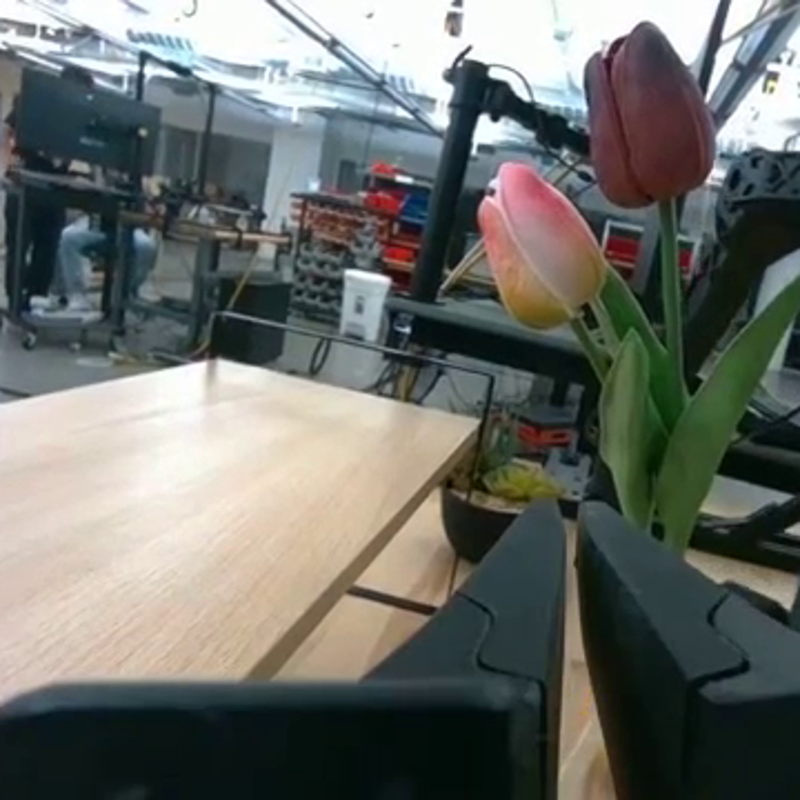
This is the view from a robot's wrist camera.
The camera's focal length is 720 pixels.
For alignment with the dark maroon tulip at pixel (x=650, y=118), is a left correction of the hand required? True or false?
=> false
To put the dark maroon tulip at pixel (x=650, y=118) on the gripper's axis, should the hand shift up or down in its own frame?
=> up
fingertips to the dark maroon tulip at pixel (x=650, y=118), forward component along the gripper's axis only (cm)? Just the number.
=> 9.1
